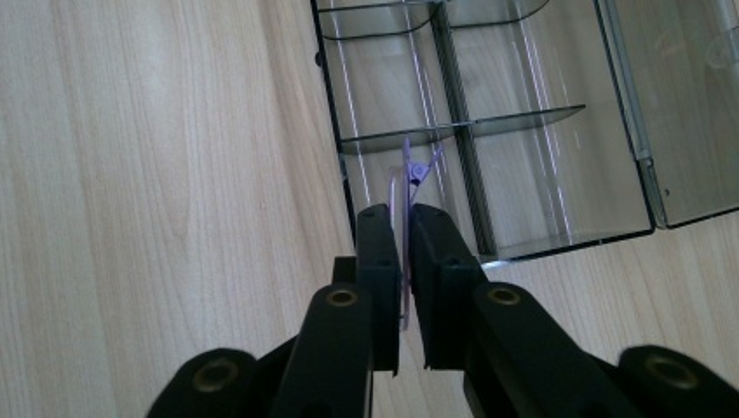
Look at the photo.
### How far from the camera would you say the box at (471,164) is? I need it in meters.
0.191

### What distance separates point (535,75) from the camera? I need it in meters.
0.205

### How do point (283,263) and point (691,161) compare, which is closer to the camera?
point (283,263)

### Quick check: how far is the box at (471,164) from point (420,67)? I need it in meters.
0.057

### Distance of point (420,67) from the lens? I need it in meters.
0.196

